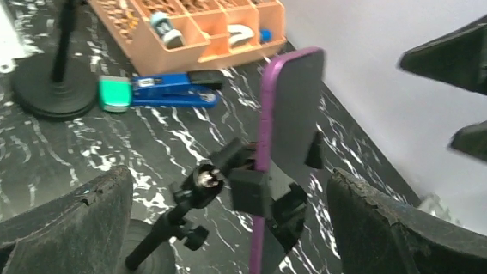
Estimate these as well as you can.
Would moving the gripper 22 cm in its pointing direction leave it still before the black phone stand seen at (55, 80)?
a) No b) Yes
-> b
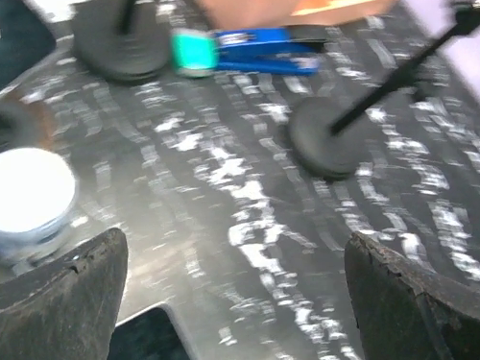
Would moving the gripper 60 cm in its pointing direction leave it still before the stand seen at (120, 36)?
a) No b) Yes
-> a
